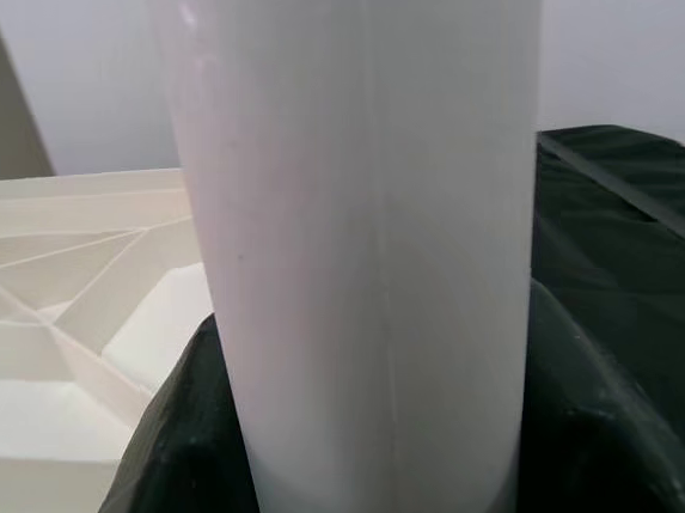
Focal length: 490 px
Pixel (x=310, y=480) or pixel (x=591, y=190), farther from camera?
Pixel (x=591, y=190).
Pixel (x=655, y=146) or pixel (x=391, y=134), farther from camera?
Pixel (x=655, y=146).
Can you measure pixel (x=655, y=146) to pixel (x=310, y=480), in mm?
Around 524 mm.
